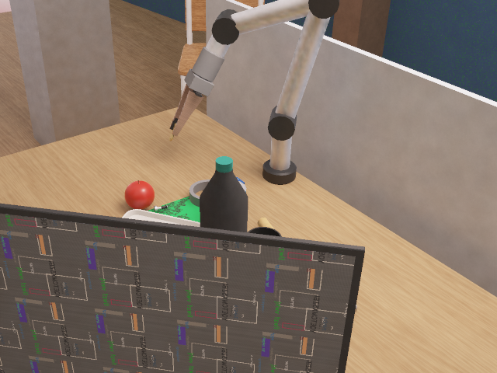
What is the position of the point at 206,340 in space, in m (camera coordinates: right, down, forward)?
(-0.052, 0.190, 0.749)

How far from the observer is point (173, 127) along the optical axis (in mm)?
1598

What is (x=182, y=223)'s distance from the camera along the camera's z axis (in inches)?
55.58

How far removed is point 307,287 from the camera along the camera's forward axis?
26.71 inches

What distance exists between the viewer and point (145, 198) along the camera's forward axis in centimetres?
143.0

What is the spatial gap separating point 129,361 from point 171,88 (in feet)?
10.759

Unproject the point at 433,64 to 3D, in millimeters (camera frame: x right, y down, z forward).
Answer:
(1098, -720, 3597)

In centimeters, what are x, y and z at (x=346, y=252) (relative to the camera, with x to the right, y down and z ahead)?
(10.5, 7.1, 64.6)

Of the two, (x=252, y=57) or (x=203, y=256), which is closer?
(x=203, y=256)

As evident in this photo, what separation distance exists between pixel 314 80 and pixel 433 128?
0.381m

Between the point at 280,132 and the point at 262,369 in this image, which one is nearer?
the point at 262,369

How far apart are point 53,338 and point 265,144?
1.156 meters

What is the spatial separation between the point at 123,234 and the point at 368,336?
0.628m

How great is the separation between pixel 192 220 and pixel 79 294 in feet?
2.291

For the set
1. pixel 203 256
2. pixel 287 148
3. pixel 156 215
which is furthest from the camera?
pixel 287 148

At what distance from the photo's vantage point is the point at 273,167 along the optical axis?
158.1 centimetres

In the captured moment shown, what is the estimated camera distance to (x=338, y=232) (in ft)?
4.638

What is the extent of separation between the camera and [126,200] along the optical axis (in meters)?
1.439

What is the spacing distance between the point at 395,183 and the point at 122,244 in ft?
3.072

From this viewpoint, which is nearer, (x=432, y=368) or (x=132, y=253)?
(x=132, y=253)

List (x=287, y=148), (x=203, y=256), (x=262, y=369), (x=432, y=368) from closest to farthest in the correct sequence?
(x=203, y=256) < (x=262, y=369) < (x=432, y=368) < (x=287, y=148)

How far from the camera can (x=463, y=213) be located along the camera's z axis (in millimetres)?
1343

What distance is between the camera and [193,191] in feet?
4.977
